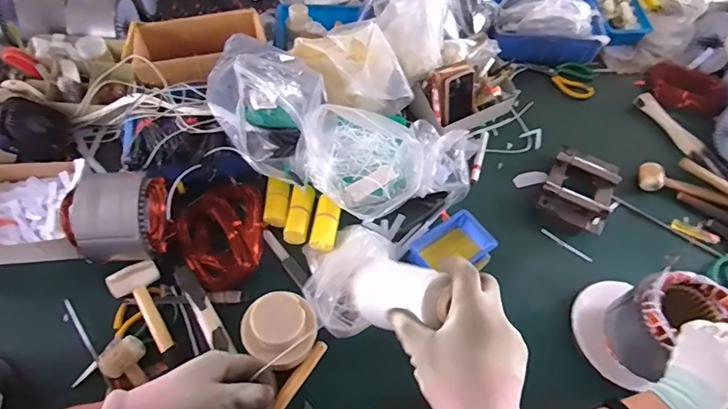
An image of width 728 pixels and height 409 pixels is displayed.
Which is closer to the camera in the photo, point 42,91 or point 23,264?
point 23,264

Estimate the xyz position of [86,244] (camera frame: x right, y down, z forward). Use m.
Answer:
(-0.466, 0.067, 0.782)

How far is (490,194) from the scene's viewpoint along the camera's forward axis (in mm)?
1003

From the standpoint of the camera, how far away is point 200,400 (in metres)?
0.398

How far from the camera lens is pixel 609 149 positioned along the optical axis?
110.8 centimetres

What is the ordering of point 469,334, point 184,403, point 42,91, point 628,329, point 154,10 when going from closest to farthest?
point 469,334 → point 184,403 → point 628,329 → point 42,91 → point 154,10

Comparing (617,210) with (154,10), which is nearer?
(617,210)

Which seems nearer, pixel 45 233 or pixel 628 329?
pixel 628 329

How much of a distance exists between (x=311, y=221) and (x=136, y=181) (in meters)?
0.318

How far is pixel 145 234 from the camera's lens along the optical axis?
79.2cm

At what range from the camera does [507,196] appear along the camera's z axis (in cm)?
101.0

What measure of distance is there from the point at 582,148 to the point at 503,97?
227 millimetres

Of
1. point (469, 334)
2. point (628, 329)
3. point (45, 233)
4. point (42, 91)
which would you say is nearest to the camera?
point (469, 334)

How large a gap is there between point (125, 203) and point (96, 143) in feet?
1.119

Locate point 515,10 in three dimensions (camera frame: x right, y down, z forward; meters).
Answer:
(0.393, -0.502, 1.208)

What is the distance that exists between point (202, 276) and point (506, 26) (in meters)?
0.968

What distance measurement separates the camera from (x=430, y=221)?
95.6 centimetres

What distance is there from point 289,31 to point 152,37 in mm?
306

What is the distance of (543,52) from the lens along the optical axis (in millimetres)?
1230

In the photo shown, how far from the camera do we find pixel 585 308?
2.886 feet

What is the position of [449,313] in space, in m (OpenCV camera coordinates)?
(0.072, 0.092, 0.392)

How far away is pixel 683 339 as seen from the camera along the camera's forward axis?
663 mm

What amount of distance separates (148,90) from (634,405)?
1.023 meters
